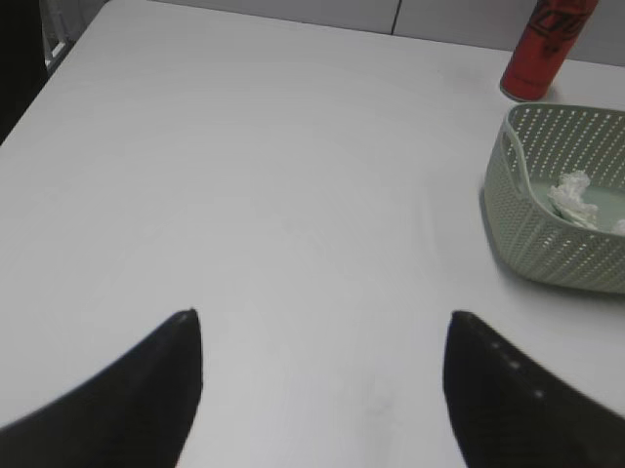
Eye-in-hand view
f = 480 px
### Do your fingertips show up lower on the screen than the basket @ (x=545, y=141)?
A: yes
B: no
A: yes

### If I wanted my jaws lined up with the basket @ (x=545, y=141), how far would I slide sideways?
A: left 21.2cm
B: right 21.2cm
B: right 21.2cm

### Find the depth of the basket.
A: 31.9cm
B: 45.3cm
B: 45.3cm

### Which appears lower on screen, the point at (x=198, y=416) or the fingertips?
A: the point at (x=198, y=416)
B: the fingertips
A: the point at (x=198, y=416)

